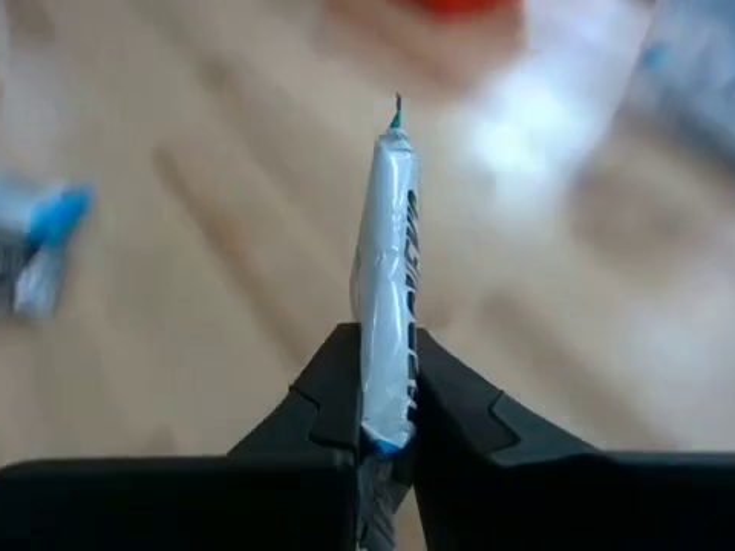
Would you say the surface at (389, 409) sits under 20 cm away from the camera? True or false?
true

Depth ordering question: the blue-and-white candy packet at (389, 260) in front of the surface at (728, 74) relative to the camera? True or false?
true

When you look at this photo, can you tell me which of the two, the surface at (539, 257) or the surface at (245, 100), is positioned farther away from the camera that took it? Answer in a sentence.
The more distant is the surface at (245, 100).

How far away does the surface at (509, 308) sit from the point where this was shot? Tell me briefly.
Somewhere near 18.8 cm.

